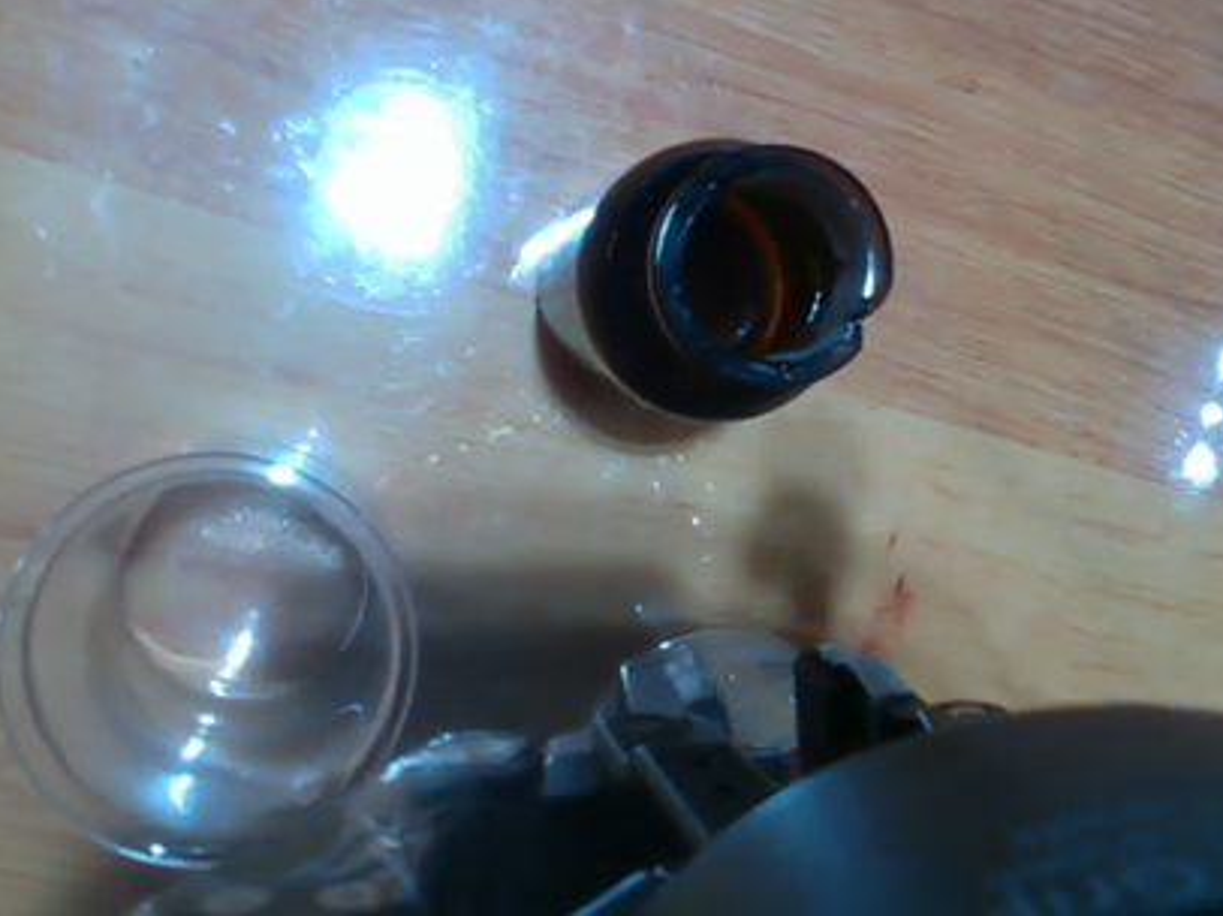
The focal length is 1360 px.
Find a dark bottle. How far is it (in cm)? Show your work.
Position in the image: (724, 269)
Opposite edges: (622, 387), (834, 164)
Apparent span = sqrt((834 - 622)^2 + (387 - 164)^2) = 308 px
True span: about 5.8 cm
Depth = focal length * true span / apparent span = 1360 * 5.8 / 308 = 25.6 cm
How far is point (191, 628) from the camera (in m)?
0.322
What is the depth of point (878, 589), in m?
0.342
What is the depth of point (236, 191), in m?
0.323
